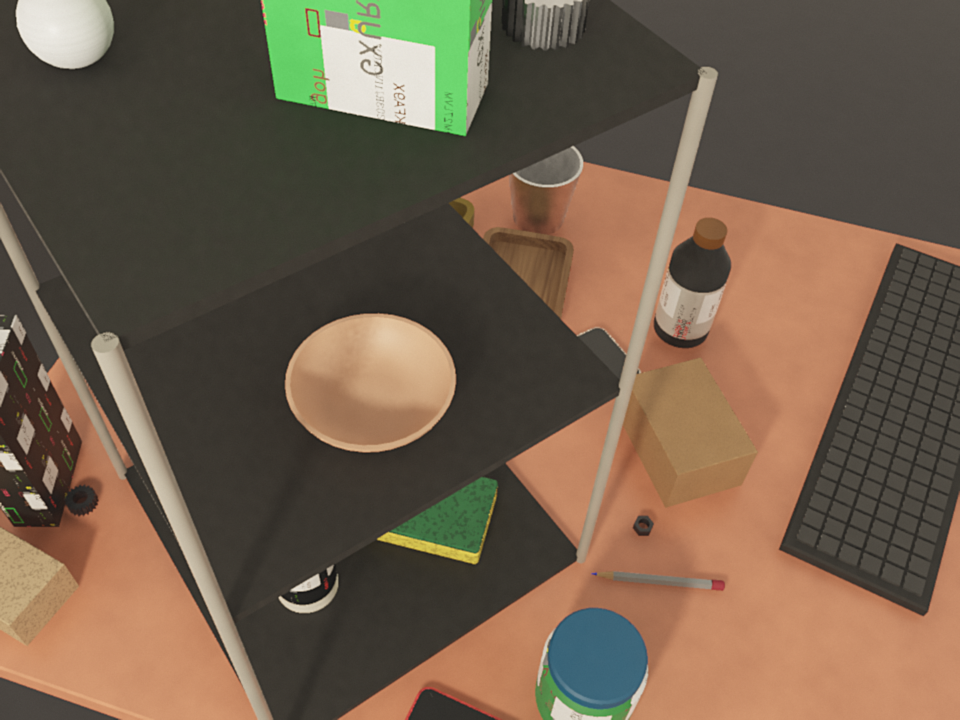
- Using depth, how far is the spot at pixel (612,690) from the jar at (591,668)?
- It comes to 0.8 inches.
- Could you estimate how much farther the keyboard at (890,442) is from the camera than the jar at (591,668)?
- It's 8.9 inches deeper.
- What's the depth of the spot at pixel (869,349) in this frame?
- Approximately 39.4 inches.
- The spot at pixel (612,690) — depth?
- Around 27.3 inches.
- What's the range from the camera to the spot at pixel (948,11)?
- It's about 121.2 inches away.
